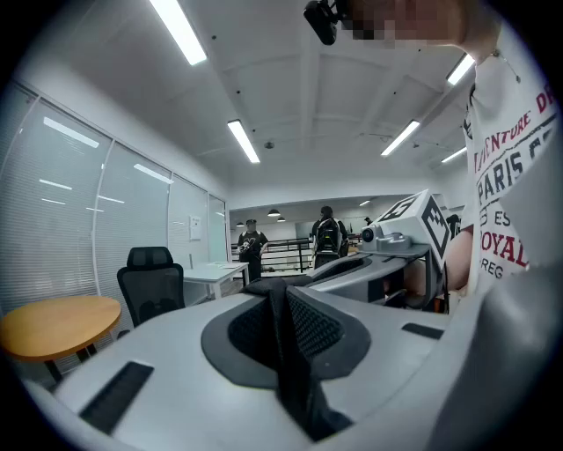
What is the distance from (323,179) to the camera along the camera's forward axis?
3.693m

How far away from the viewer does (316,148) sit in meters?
3.429

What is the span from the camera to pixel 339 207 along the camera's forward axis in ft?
15.407

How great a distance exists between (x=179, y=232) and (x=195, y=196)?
849 millimetres

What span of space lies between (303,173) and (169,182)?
3.279 meters

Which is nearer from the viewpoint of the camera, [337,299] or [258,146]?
[337,299]

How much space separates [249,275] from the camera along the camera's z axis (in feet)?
8.865

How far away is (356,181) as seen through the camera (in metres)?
3.606

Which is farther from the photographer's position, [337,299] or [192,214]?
[192,214]

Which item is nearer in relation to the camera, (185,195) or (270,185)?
(185,195)

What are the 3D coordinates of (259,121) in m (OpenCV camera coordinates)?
(-0.486, -2.239, 2.445)

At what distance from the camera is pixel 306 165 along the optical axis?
3.726m

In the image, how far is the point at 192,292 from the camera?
1.996m

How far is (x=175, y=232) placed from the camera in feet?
5.910

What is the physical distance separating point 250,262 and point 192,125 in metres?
3.142

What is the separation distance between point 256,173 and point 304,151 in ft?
5.150

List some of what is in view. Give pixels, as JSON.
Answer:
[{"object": "chair", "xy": [149, 285]}]

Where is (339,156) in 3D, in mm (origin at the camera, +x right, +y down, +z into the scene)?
(1773, -2080, 3638)
